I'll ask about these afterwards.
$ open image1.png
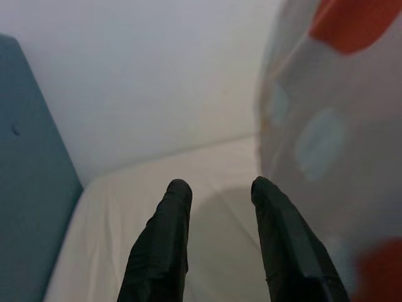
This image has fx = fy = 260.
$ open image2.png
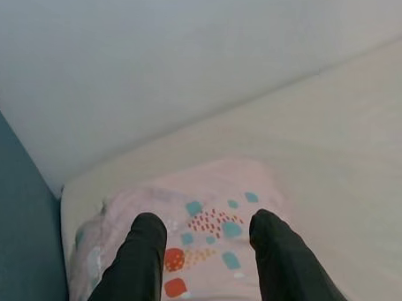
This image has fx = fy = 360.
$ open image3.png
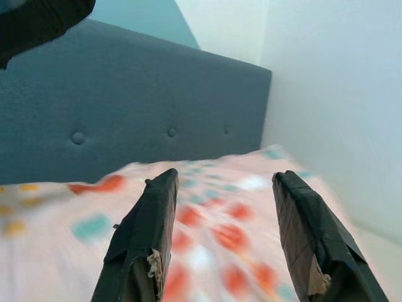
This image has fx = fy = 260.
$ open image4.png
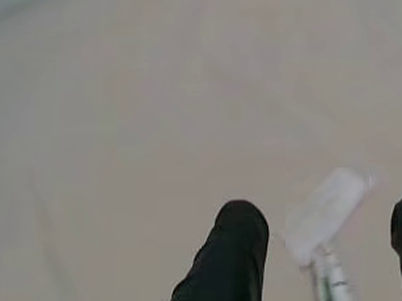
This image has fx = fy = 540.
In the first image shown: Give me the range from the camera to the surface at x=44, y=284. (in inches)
17.8 inches
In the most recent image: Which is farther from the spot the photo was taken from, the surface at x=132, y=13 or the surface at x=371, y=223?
The surface at x=132, y=13
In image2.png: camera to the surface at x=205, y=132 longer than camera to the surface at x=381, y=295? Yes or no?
Yes
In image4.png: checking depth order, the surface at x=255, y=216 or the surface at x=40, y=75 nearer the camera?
The surface at x=255, y=216
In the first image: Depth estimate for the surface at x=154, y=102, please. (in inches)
32.6 inches
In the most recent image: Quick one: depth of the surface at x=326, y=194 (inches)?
21.0 inches
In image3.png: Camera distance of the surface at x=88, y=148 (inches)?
18.7 inches
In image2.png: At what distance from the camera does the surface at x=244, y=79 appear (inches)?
39.1 inches
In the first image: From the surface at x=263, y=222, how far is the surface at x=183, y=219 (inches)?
1.2 inches
